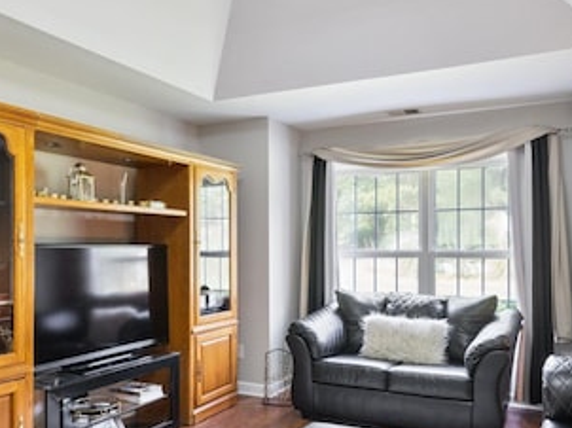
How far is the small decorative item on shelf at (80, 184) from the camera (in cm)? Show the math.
Edge pixels: (81, 162), (82, 200)
Real span ≈ 24.4 cm
Apparent span = sqrt((82 - 81)^2 + (200 - 162)^2) = 38 px
Focal length ≈ 540 px
Depth = focal length * real span / apparent span = 540 * 24.4 / 38 = 346.7 cm
